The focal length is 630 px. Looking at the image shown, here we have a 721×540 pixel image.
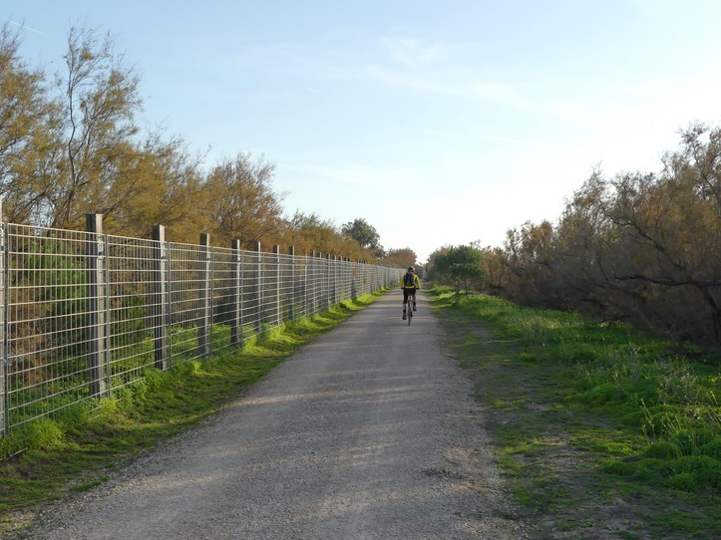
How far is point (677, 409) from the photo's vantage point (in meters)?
7.18

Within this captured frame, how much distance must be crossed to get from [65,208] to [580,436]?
41.3ft

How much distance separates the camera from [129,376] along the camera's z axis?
8844 millimetres

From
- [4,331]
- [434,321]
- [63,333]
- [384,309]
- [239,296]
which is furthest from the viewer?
[384,309]

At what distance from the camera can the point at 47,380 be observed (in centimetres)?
682

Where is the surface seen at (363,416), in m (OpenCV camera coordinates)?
(0.04, 1.75, 7.54)

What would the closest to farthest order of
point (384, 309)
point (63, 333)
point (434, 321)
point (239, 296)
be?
point (63, 333), point (239, 296), point (434, 321), point (384, 309)

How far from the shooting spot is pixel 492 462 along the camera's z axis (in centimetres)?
579

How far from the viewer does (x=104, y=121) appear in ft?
52.6

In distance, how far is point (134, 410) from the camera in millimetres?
8091

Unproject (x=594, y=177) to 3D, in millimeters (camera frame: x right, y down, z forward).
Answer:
(8082, -3179, 21797)

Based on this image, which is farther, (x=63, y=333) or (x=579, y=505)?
(x=63, y=333)

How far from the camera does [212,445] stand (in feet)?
21.1

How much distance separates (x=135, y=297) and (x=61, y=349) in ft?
7.53

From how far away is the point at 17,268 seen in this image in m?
6.31

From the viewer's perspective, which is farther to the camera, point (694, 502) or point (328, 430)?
point (328, 430)

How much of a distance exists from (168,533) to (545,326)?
1353 cm

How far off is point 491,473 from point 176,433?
3620mm

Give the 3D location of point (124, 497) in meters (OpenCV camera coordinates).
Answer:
(-1.85, 1.78, 4.98)

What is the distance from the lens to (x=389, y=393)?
899cm

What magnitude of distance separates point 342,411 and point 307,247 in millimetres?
34640

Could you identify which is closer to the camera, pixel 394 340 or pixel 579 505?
pixel 579 505

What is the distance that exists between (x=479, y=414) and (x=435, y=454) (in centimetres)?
197
